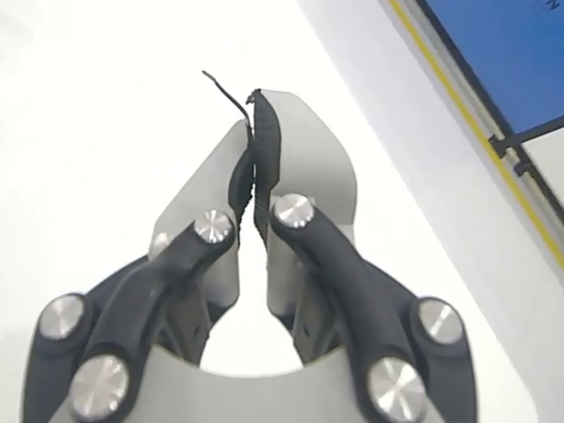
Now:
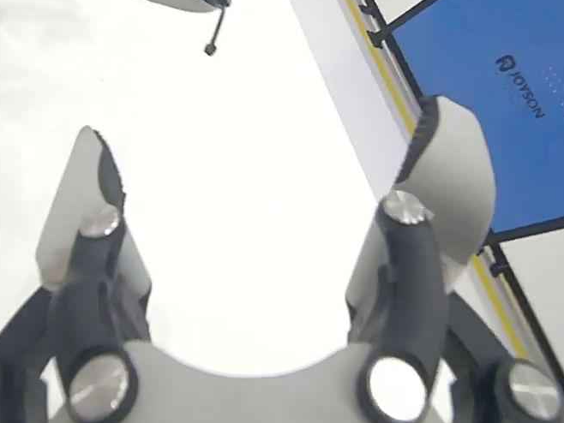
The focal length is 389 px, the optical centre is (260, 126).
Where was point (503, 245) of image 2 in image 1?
[526, 144]
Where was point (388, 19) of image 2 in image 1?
out of view
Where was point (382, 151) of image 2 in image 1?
[392, 70]
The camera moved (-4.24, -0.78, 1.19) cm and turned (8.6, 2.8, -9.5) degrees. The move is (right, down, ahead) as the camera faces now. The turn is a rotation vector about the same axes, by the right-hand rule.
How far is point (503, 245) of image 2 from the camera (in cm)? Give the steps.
In image 1: (526, 144)
Lens distortion: small
Corrected for the turn = (526, 144) rotated by (-8.6, -2.8, 9.5) degrees = (494, 244)
Disparity in x = 494 - 503 = -9 px, too small to triangulate
Estimated depth ~ 211.6 cm
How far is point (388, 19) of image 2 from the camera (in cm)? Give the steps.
In image 1: out of view, so can't triangulate
Estimated depth ~ 250.7 cm
